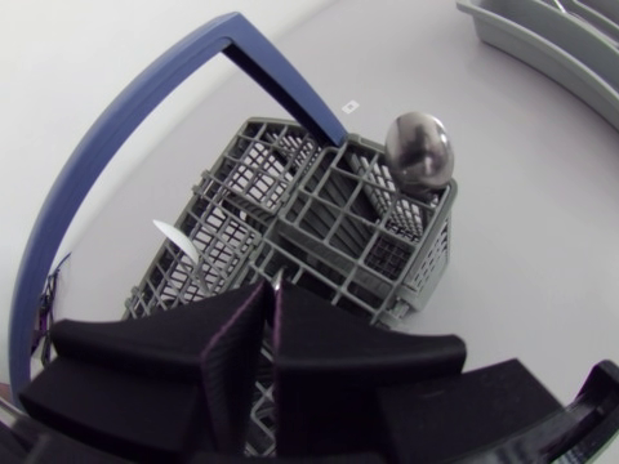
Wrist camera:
Q1. distance between the blue handle seen at (94, 134) and the surface at (495, 116)? Answer in meters. Number only.
A1. 0.307

Q2. Estimate how far from the lens the surface at (66, 239) is. Answer in meters. Number only.
A2. 0.542

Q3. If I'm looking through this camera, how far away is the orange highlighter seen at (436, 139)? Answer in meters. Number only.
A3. not in frame

Q4. How far off is the spoon seen at (419, 148) from whoever took this picture? Answer in meters. Number only.
A4. 0.101

